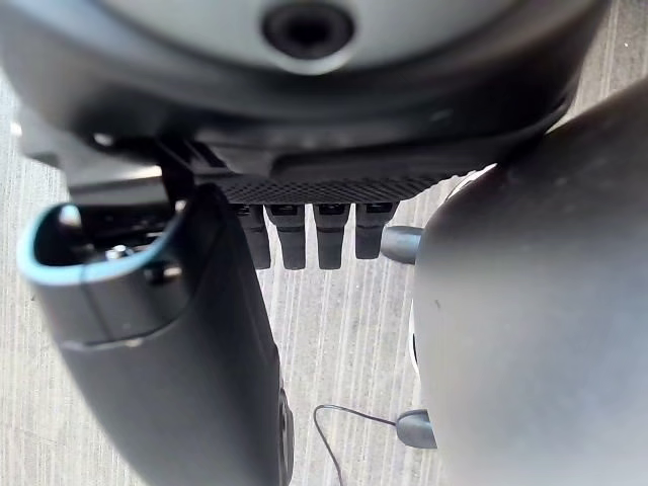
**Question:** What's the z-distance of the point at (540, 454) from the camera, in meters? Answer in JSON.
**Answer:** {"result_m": 0.063}

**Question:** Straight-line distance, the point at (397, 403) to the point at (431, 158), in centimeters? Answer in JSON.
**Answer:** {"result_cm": 58.9}

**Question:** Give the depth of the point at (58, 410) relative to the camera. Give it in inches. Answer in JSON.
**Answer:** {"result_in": 30.5}

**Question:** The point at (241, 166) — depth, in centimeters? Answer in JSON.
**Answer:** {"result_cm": 6.2}

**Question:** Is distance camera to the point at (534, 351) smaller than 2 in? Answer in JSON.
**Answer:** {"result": false}

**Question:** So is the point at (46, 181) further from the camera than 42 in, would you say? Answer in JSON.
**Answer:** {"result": false}

